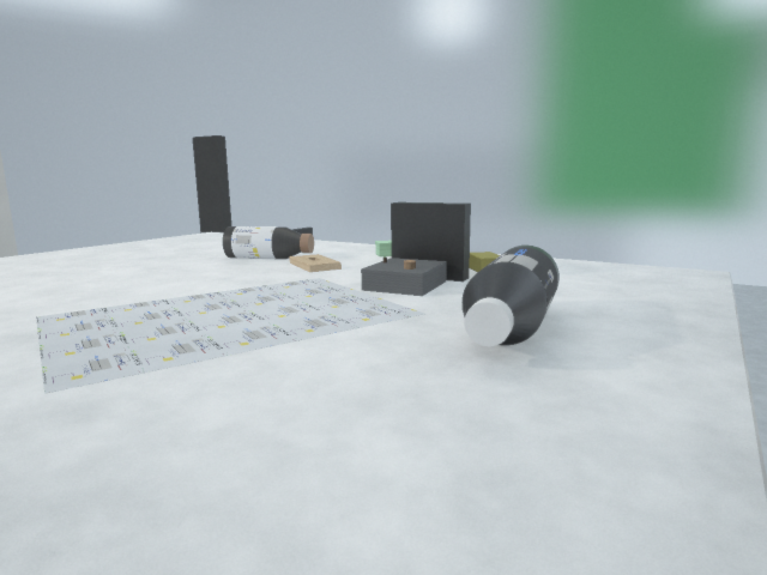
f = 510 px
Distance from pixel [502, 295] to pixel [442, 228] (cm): 27.1
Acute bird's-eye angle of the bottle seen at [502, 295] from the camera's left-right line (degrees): 66
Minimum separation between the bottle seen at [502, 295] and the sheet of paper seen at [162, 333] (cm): 5.5
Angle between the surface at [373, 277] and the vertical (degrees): 0
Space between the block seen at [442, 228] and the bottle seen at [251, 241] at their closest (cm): 16.5
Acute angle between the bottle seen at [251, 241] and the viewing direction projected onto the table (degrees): 79
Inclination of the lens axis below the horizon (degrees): 13
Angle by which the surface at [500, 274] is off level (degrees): 28
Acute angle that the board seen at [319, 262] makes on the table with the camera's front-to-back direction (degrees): 28
